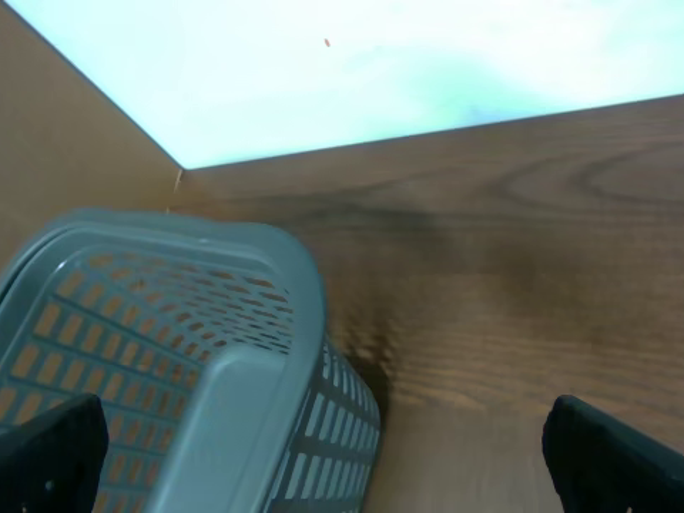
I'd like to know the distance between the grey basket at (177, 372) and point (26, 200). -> Estimated: 0.290 meters.
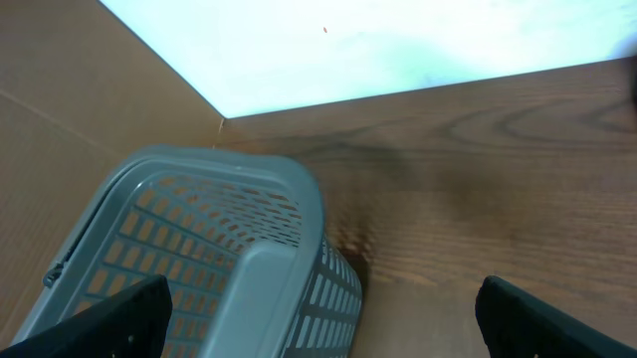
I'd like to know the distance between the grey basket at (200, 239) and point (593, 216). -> Estimated: 0.530 meters.
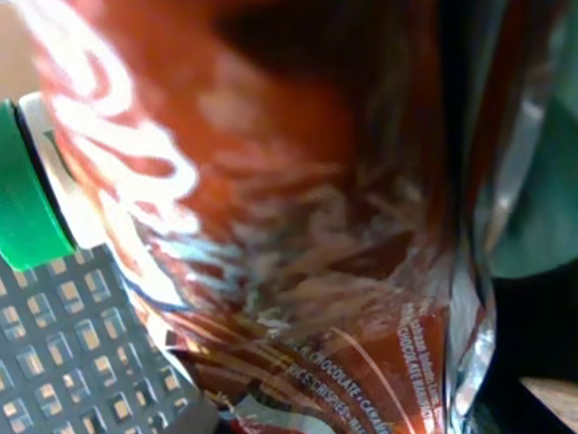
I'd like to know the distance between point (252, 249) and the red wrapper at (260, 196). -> Estimated: 0.007 meters.
